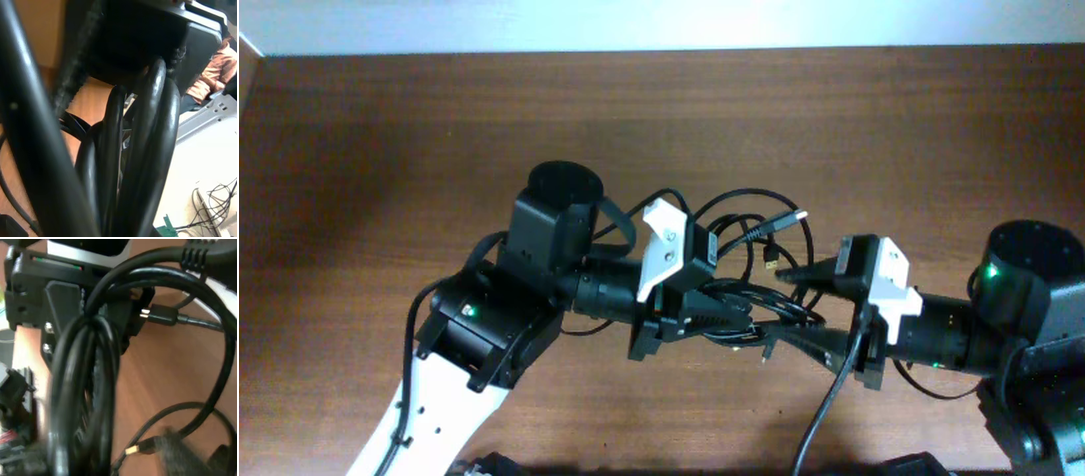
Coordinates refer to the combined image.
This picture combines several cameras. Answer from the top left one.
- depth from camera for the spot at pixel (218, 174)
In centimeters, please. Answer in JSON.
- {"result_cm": 202.3}
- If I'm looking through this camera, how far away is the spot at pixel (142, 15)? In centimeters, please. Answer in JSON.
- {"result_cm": 11.6}
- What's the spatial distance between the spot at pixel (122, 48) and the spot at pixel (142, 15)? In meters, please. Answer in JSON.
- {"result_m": 0.021}
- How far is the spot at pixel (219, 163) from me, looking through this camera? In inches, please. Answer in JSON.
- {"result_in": 85.3}
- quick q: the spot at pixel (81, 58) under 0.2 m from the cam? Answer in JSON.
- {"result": true}
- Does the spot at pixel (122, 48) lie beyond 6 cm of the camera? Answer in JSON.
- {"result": true}
